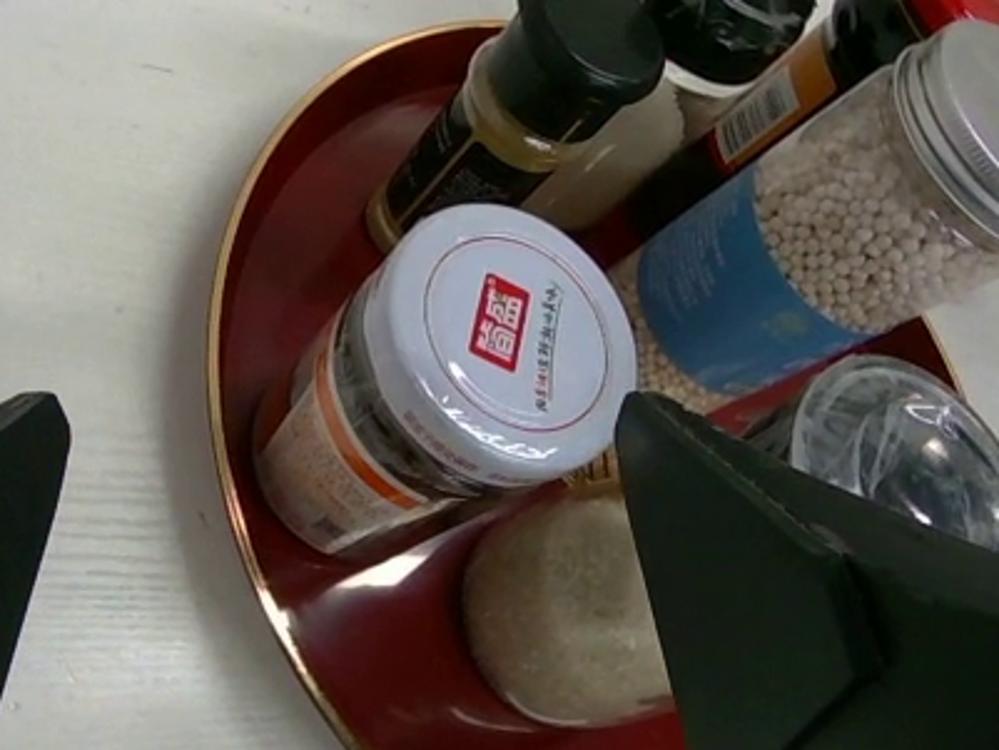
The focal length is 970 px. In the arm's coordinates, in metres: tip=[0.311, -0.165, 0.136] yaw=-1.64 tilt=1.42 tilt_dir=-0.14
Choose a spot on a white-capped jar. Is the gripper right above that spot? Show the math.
White-capped jar: at (960, 168)
Spot straight below the gripper: (144, 592)
Error right in the picture ~ 0.135 m
Error up in the picture ~ 0.072 m
Picture right, in the arm's axes = (cos(yaw), sin(yaw)) = (cos(-1.64), sin(-1.64)) = (-0.069, -0.998)
Picture up, in the arm's axes = (-sin(yaw), cos(yaw)) = (0.998, -0.069)
Move = error right * picture right + error up * picture up = 0.135 * (-0.069, -0.998) + 0.072 * (0.998, -0.069) = (0.063, -0.140) m
New position = tip + move = (0.311, -0.165) + (0.063, -0.140) = (0.374, -0.305) m
Distance to move = sqrt(0.063**2 + (-0.140)**2) = 0.154 m
Lined up (within 0.02 m)? 0.154 >= 0.02, so no
